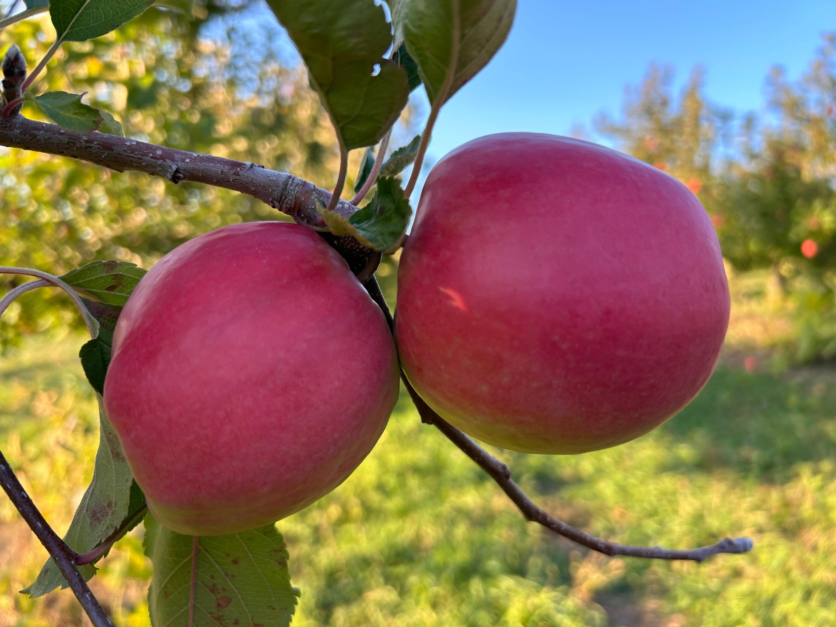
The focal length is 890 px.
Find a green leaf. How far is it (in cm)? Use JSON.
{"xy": [94, 506], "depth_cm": 22.9}
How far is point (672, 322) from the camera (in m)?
0.190
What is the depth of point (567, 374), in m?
0.188
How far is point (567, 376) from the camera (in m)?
0.188
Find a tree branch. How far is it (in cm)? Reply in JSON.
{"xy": [526, 501], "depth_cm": 24.2}
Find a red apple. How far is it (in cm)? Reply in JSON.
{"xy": [558, 293], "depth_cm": 18.5}
